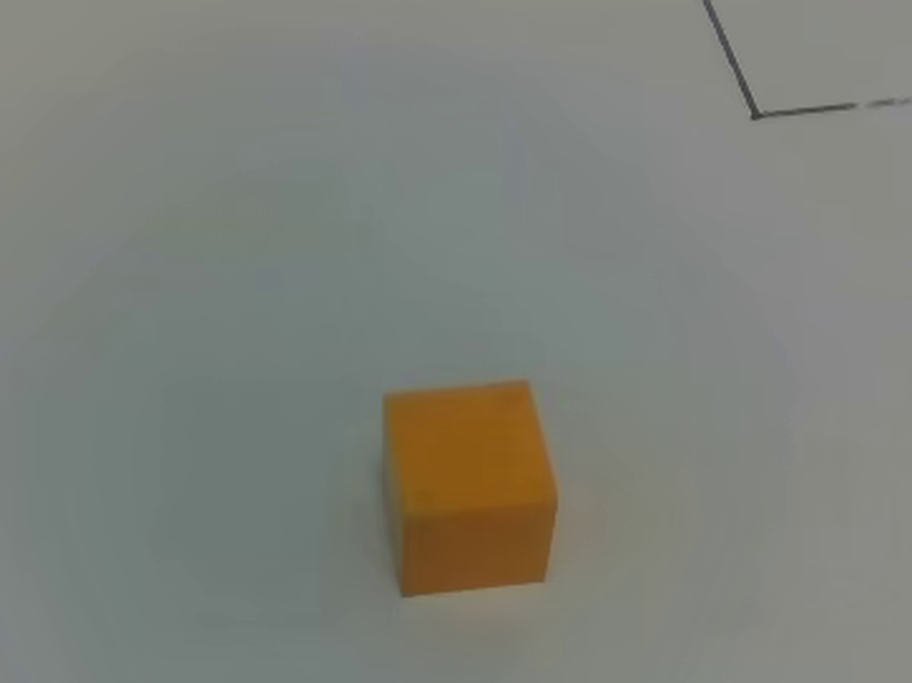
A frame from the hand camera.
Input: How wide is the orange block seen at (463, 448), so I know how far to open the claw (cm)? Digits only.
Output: 4.1
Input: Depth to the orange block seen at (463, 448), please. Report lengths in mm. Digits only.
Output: 390
